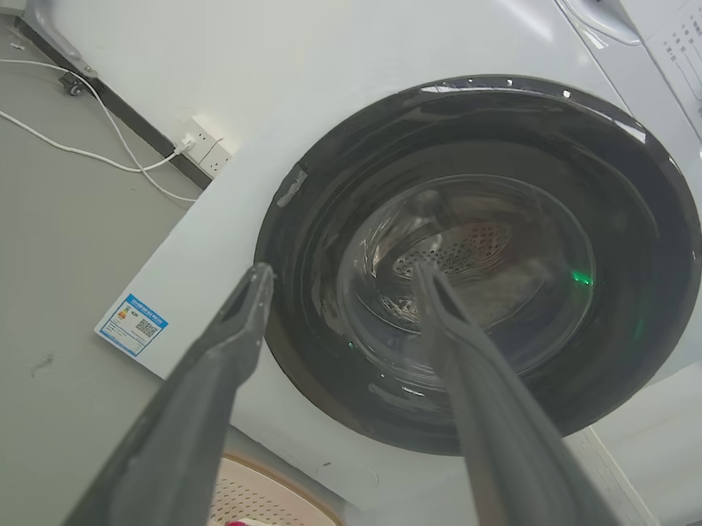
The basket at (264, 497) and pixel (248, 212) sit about 403 mm from each other.
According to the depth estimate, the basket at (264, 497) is 513 mm from the camera.
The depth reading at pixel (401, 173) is 380 mm.
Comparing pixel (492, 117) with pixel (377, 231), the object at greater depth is pixel (377, 231).
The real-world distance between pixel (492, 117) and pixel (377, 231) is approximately 181 mm.
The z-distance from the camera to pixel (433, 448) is 531 mm.
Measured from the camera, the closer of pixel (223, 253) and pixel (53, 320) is pixel (223, 253).
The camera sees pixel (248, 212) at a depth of 433 mm.
